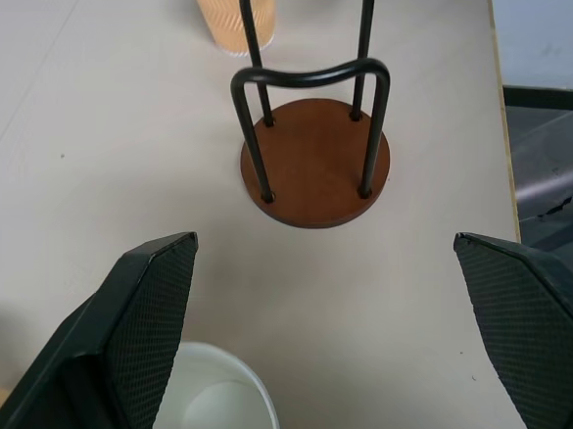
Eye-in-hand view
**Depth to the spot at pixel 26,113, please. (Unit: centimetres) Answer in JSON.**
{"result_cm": 34.3}

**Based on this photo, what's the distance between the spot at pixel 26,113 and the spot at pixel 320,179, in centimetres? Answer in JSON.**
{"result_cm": 27.9}

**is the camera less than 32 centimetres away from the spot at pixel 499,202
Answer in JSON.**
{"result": true}

